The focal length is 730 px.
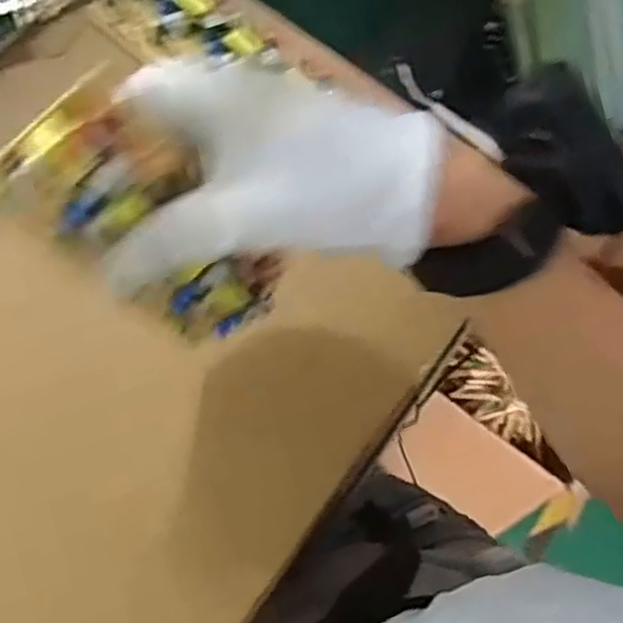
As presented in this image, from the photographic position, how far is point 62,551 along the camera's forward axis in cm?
41.3

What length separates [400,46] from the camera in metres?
0.783

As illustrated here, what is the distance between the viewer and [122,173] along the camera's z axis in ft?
0.787

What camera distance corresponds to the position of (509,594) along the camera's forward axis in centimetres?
26.1

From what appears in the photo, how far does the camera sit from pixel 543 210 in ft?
0.882

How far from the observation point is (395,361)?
1.161 feet

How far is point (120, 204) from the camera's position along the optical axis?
25.1 centimetres
